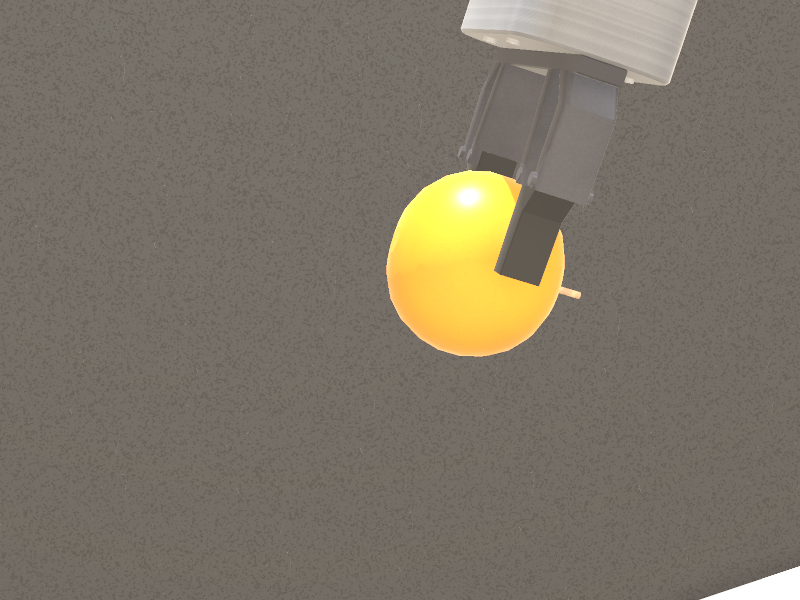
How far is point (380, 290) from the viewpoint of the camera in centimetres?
279.3

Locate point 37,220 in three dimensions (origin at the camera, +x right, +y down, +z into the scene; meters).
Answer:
(-0.592, -0.130, 2.720)

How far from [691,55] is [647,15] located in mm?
2324

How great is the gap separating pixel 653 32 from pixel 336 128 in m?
2.240

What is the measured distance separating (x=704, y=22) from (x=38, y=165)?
1125 mm

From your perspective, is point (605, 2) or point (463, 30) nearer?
point (605, 2)

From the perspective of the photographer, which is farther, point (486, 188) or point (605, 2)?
point (486, 188)

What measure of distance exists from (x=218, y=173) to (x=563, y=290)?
218.9 centimetres

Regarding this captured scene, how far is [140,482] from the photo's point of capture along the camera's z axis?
9.192 feet

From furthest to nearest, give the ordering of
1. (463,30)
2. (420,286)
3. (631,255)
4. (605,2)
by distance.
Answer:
(631,255) → (463,30) → (420,286) → (605,2)

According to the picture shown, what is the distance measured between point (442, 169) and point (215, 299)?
43.5 cm

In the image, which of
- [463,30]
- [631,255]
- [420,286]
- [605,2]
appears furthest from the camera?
[631,255]

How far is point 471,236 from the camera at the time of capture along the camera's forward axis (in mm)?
550

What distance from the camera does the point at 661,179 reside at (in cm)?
281.3

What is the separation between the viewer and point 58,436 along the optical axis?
2776 millimetres

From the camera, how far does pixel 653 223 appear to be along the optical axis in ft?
9.260

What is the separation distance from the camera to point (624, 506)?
2893 mm

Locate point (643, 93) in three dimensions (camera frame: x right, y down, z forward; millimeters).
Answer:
(408, -346, 2788)

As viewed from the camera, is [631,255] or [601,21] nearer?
[601,21]

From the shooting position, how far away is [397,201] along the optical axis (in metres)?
2.774

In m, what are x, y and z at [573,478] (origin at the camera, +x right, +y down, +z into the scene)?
(0.300, 0.308, 2.876)

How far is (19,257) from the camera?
2726mm

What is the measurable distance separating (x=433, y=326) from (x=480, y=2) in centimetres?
11.7
